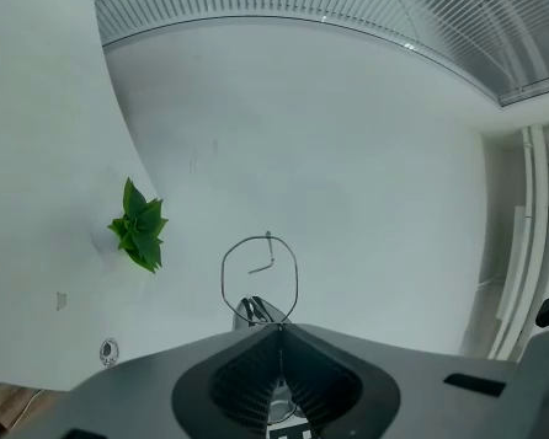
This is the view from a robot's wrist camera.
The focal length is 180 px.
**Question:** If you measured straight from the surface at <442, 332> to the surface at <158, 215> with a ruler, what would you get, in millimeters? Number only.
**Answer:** 1184

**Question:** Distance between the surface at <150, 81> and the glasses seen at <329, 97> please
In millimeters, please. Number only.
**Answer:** Glasses not visible.

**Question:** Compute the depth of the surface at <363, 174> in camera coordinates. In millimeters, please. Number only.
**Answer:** 583

